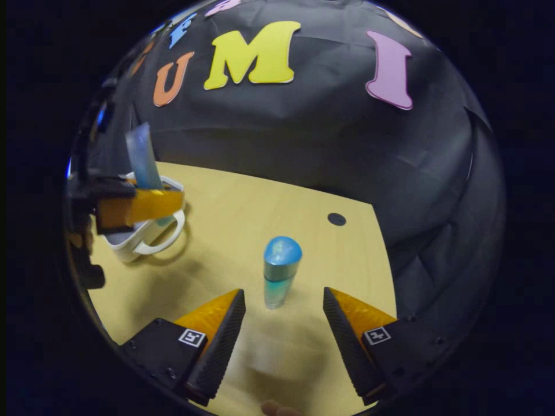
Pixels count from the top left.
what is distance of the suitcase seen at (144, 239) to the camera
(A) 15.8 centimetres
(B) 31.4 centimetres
B

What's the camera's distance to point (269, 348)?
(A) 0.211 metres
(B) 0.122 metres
A

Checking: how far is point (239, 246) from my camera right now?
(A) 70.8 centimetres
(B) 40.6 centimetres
B

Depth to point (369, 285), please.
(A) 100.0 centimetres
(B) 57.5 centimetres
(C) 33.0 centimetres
C

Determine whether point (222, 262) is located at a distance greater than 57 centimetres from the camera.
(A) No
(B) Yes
A

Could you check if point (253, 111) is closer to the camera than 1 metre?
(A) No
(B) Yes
B

